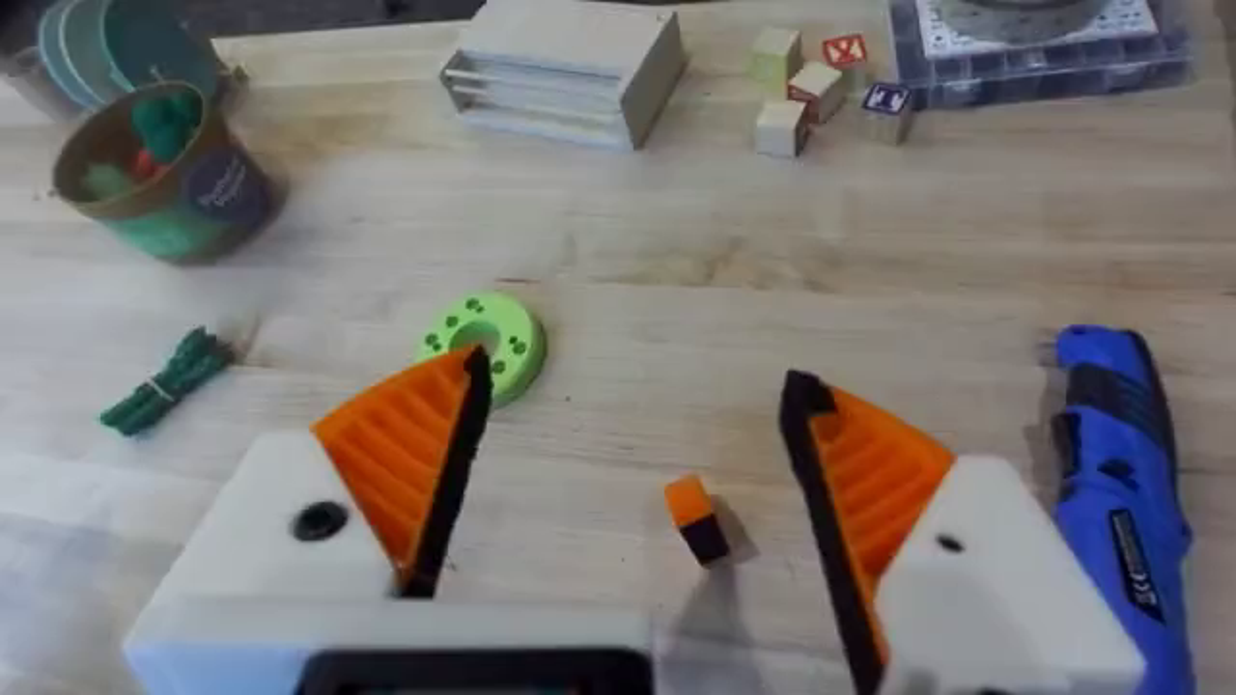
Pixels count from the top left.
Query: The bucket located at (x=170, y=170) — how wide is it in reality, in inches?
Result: 4.6 inches.
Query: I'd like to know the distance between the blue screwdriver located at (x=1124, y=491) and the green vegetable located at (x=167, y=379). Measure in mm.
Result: 620 millimetres.
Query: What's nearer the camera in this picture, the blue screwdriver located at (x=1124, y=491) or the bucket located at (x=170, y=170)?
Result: The blue screwdriver.
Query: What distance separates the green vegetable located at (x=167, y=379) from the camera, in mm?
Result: 535 millimetres.
